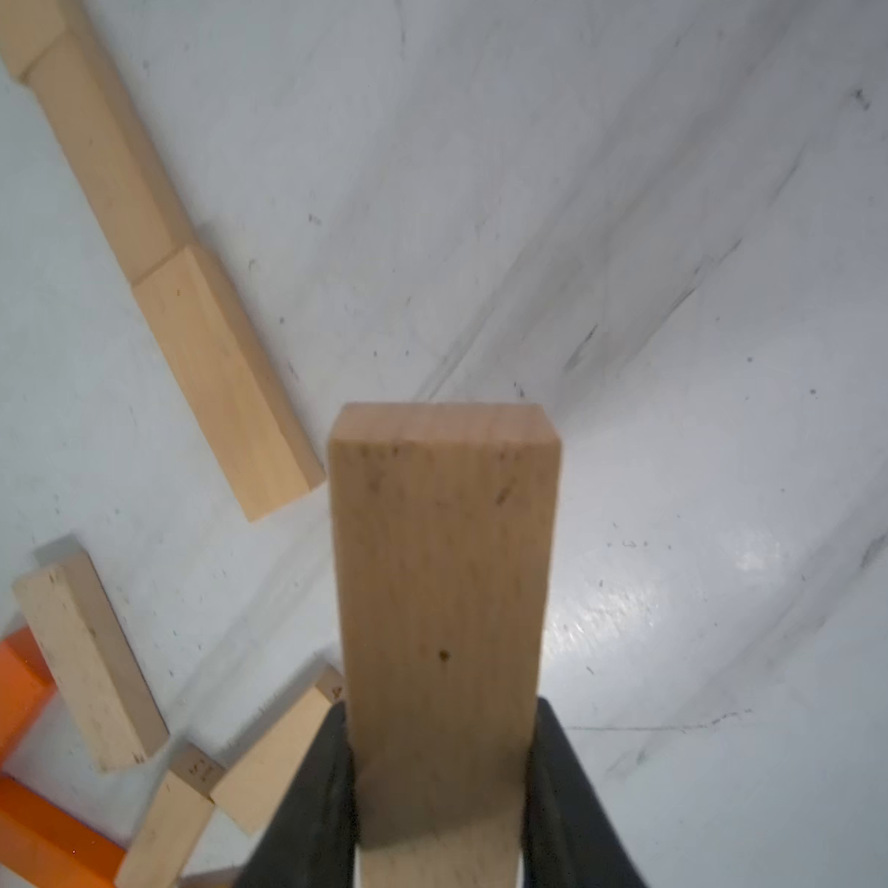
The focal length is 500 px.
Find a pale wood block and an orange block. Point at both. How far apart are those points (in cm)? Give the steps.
Pale wood block: at (62, 596), depth: about 20.5 cm
Orange block: at (8, 695), depth: about 22.2 cm
Offset across the image: about 5.9 cm
Depth offset = 22.2 - 20.5 = 1.7 cm
Straight-line distance = sqrt(offset across the image^2 + depth offset^2) = sqrt(5.9^2 + 1.7^2) = 6.1 cm
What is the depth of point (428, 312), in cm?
17.0
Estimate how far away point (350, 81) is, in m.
0.163
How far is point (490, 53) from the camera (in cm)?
15.3
